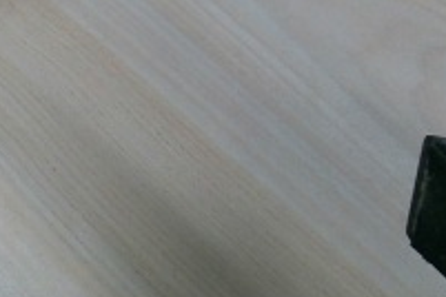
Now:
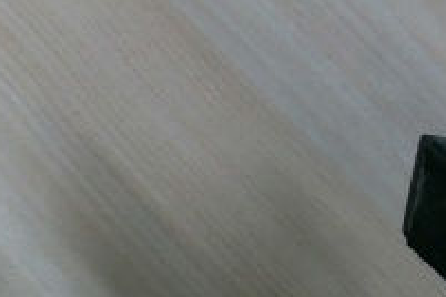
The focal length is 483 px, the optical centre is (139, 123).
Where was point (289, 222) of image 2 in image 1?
[245, 256]
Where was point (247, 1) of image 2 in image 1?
[197, 64]
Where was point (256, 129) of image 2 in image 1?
[211, 175]
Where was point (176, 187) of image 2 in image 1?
[144, 230]
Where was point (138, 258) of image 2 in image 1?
[113, 296]
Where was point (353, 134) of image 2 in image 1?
[296, 174]
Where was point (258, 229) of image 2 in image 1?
[218, 263]
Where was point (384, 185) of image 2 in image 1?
[326, 217]
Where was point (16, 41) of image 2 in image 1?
[0, 109]
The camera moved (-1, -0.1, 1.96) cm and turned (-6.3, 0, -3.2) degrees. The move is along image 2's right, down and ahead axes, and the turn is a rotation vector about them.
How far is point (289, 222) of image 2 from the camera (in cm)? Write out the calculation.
Match in image 1: (245, 256)
Lens distortion: small
Corrected for the turn = (245, 256) rotated by (6.3, 0, 3.2) degrees = (236, 206)
Disparity in x = 236 − 289 = -53 px
Pixels from centre = 236 − 139 = 97 px
Depth = (focal length × move right − pixels from centre × move ahead) / disparity = (483 × (-1) − 97 × 1.96) / (-53) = (-483 − 190.12) / (-53) = -673.12 / (-53) = 12.7 cm
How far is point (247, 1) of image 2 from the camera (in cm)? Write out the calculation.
Match in image 1: (197, 64)
Lens distortion: small
Corrected for the turn = (197, 64) rotated by (6.3, 0, 3.2) degrees = (203, 13)
Disparity in x = 203 − 247 = -44 px
Pixels from centre = 203 − 139 = 64 px
Depth = (focal length × move right − pixels from centre × move ahead) / disparity = (483 × (-1) − 64 × 1.96) / (-44) = (-483 − 125.44) / (-44) = -608.44 / (-44) = 13.8 cm
